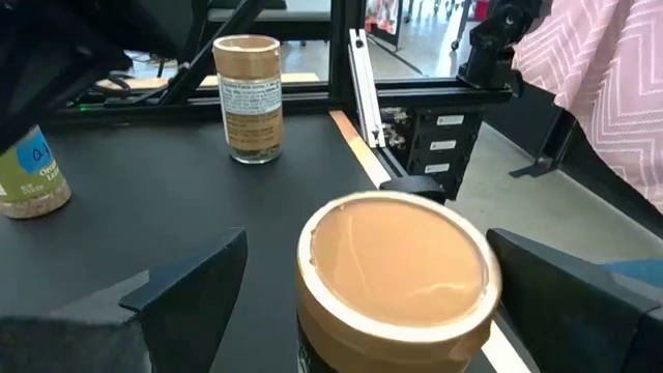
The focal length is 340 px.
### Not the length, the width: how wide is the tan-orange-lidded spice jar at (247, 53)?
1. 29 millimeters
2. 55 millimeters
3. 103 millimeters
2.

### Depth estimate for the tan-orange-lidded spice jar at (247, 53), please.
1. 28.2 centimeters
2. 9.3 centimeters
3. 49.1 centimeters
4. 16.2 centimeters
1.

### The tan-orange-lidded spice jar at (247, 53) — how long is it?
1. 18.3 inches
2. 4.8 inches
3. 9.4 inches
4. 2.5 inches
2.

